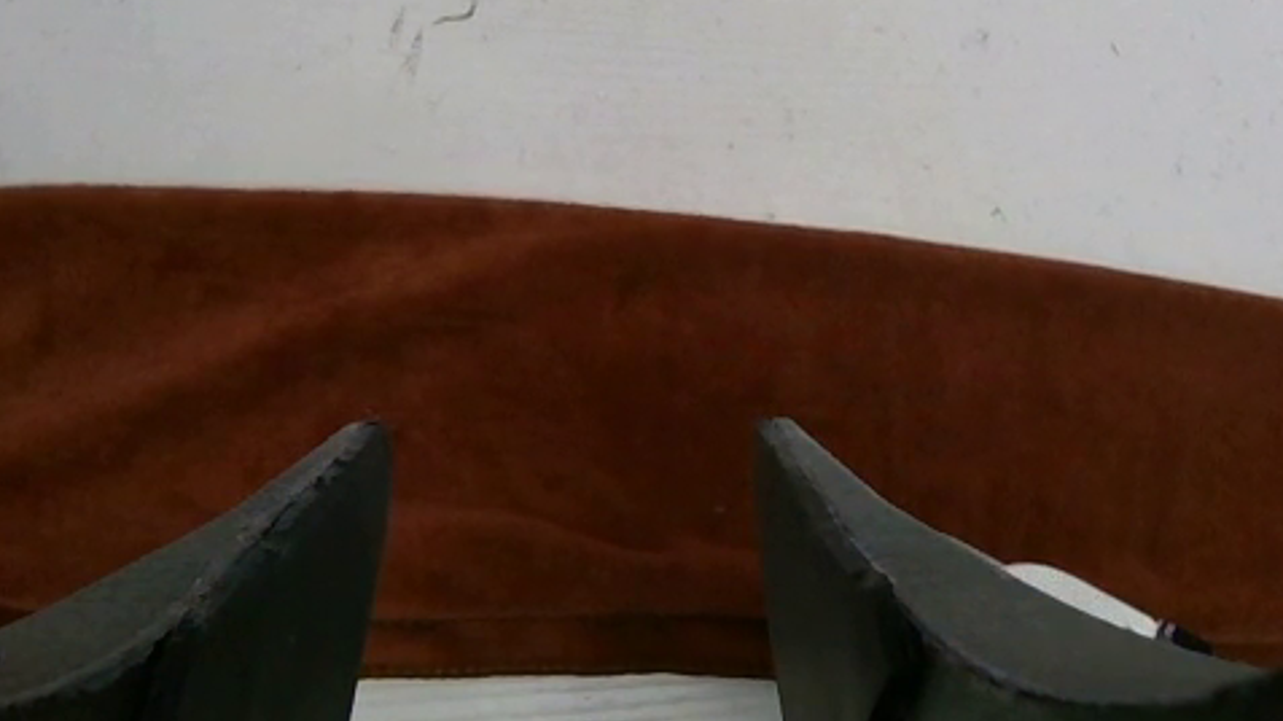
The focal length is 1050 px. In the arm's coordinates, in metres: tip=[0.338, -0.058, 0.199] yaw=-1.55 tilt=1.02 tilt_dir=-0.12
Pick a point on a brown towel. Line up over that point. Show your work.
Brown towel: pixel (103, 361)
Where the gripper would land: (461, 434)
Error right in the picture ≈ -0.104 m
Error up in the picture ≈ 0.020 m
Picture right, in the arm's axes = (cos(yaw), sin(yaw)) = (cos(-1.55), sin(-1.55)) = (0.021, -1.000)
Picture up, in the arm's axes = (-sin(yaw), cos(yaw)) = (1.000, 0.021)
Move = error right × picture right + error up × picture up = -0.104 × (0.021, -1.000) + 0.020 × (1.000, 0.021) = (0.018, 0.104) m
Goal = tip + move = (0.338, -0.058) + (0.018, 0.104) = (0.356, 0.046) m
Distance to move = √(0.018² + 0.104²) = 0.106 m
Lined up before moving (within 0.02 m)? 0.106 ≥ 0.02, so no
